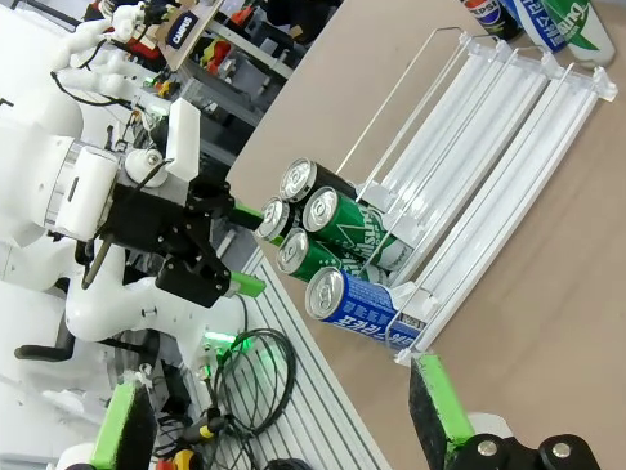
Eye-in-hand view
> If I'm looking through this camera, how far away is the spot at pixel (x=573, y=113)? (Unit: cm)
About 44.0 cm
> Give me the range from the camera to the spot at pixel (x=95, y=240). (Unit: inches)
About 15.5 in
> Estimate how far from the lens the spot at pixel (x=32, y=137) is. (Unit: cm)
About 34.9 cm
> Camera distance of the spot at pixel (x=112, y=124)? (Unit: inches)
About 125.0 in
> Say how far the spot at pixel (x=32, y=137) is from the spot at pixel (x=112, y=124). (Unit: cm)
About 317.1 cm
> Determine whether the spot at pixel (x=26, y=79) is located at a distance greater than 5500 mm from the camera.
No
